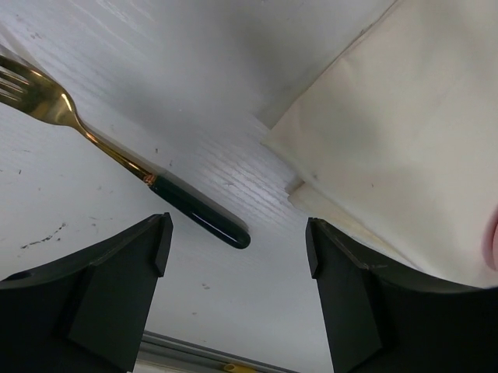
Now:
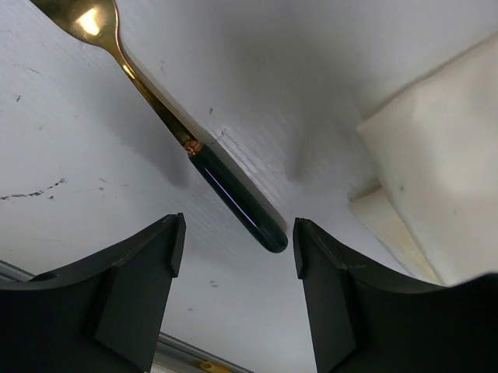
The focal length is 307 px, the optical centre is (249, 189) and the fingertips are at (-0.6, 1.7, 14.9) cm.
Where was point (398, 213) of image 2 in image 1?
[324, 196]
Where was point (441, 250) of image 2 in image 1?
[378, 220]
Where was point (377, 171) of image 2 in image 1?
[292, 167]
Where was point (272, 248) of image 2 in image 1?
[239, 245]
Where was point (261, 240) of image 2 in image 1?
[227, 240]
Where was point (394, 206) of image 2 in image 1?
[318, 191]
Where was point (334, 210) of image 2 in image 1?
[279, 204]
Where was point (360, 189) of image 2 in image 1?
[294, 183]
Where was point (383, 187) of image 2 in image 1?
[302, 178]
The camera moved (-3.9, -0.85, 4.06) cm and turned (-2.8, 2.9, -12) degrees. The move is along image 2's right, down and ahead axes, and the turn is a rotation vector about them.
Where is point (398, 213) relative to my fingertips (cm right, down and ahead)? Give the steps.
In image 1: (324, 196)
Lens distortion: small
Corrected for the turn = (324, 196) rotated by (2.8, -2.9, 12) degrees = (306, 195)
Shift in x = 306 - 398 = -92 px
Pixels from centre = 306 - 249 = 57 px
Depth = (focal length * move right - pixels from centre * move ahead) / shift = (307 * (-3.9) - 57 * 4.06) / (-92) = (-1197.3 - 231.42) / (-92) = -1428.72 / (-92) = 15.5 cm
Right of the camera = (x - centre x) * depth / focal length = (398 - 249) * 15.5 / 307 = 7.5 cm
Down from the camera = (y - centre y) * depth / focal length = (213 - 189) * 15.5 / 307 = 1.2 cm
Offset = (right, down, depth) - fingertips = (7.5, 1.2, 15.5) - (-0.6, 1.7, 14.9) = (8.1, -0.5, 0.6) cm
Would closing now pinch that exact spot? no
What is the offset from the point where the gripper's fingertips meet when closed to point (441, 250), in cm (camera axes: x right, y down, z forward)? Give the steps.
In image 1: (378, 220)
Lens distortion: small
Corrected for the turn = (378, 220) rotated by (2.8, -2.9, 12) degrees = (352, 228)
Shift in x = 352 - 441 = -89 px
Pixels from centre = 352 - 249 = 103 px
Depth = (focal length * move right - pixels from centre * move ahead) / shift = (307 * (-3.9) - 103 * 4.06) / (-89) = (-1197.3 - 418.18) / (-89) = -1615.48 / (-89) = 18.2 cm
Right of the camera ≈ 11.6 cm
Down from the camera ≈ 3.7 cm
Offset = (right, down, depth) - fingertips = (11.6, 3.7, 18.2) - (-0.6, 1.7, 14.9) = (12.2, 2.0, 3.3) cm
Would closing now pinch that exact spot? no
